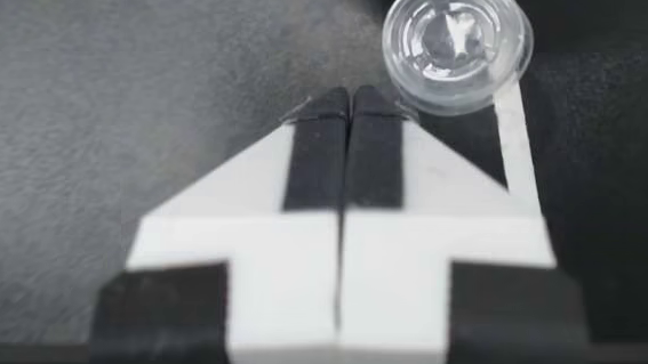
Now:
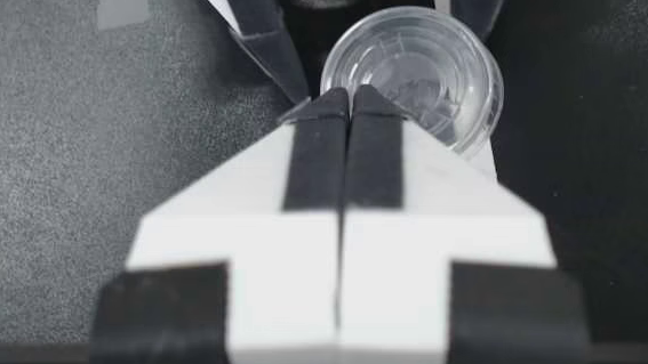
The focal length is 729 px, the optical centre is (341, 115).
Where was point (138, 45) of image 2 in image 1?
[217, 10]
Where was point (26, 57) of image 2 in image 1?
[120, 18]
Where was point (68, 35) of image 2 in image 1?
[156, 0]
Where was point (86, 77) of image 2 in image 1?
[171, 35]
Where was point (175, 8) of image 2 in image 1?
out of view
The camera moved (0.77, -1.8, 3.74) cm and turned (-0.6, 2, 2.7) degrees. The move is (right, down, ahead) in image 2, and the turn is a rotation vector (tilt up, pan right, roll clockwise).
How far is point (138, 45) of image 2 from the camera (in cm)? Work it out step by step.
Same point in image 1: (217, 10)
Lens distortion: small
Corrected for the turn = (217, 10) rotated by (0.6, -2, -2.7) degrees = (185, 8)
Parallax in x = 185 − 138 = 47 px
Pixels from centre = 185 − 341 = -156 px
Depth = (focal length × move right − pixels from centre × move ahead) ÷ parallax = (729 × 0.77 − (-156) × 3.74) ÷ 47 = (561.33 − (-583.44)) ÷ 47 = 1144.77 ÷ 47 = 24.4 cm
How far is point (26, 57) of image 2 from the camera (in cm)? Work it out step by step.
Same point in image 1: (120, 18)
Lens distortion: small
Corrected for the turn = (120, 18) rotated by (0.6, -2, -2.7) degrees = (87, 20)
Parallax in x = 87 − 26 = 61 px
Pixels from centre = 87 − 341 = -254 px
Depth = (focal length × move right − pixels from centre × move ahead) ÷ parallax = (729 × 0.77 − (-254) × 3.74) ÷ 61 = (561.33 − (-949.96)) ÷ 61 = 1511.29 ÷ 61 = 24.8 cm
